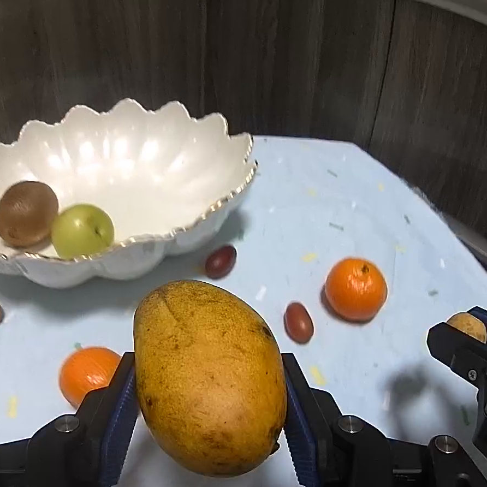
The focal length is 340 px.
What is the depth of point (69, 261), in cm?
18.2
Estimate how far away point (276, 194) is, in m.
0.345
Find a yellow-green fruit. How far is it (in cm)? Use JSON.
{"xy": [210, 375], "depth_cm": 8.8}
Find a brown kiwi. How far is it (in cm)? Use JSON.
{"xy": [25, 213], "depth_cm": 23.8}
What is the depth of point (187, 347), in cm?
9.5
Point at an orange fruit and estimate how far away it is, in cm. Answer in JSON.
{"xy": [355, 289], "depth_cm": 21.1}
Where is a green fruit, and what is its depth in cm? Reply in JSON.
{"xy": [82, 230], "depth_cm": 22.5}
